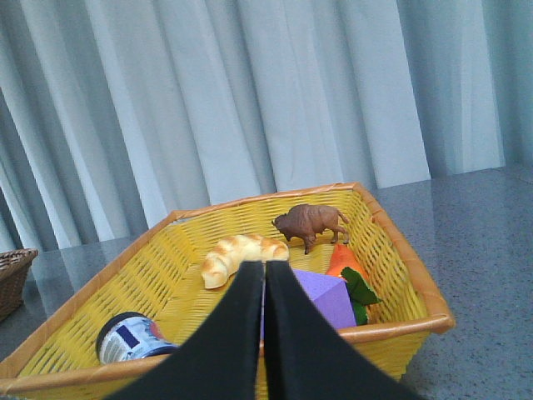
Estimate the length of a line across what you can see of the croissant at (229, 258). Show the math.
Actual size ≈ 10.4 cm
Edges: (202, 270), (278, 240)
Apparent size = √((278 - 202)² + (270 - 240)²) = 82 px
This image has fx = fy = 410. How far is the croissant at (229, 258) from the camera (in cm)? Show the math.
Depth = focal length · actual size / apparent size = 410 · 10.4 / 82 = 52.0 cm
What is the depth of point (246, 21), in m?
0.70
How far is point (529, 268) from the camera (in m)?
0.39
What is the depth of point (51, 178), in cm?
81.0
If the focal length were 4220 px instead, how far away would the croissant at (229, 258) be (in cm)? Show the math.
Depth = focal length · actual size / apparent size = 4220 · 10.4 / 82 = 535.2 cm
